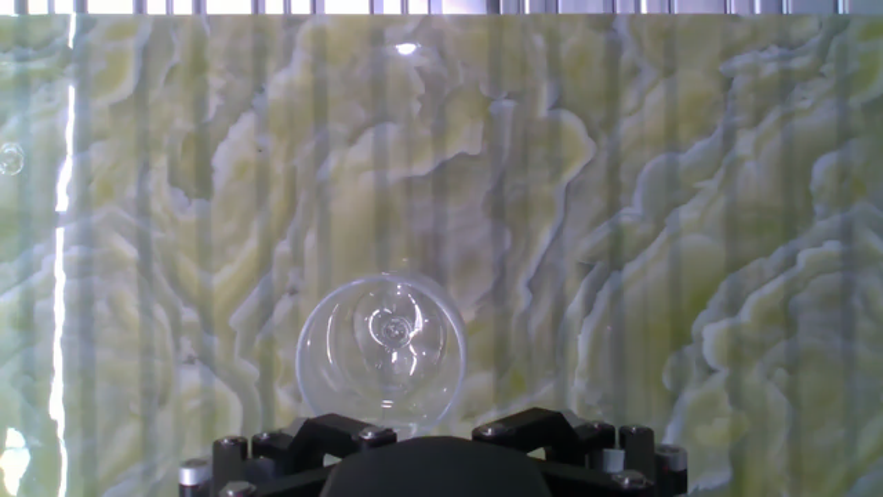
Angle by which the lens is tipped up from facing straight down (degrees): 1
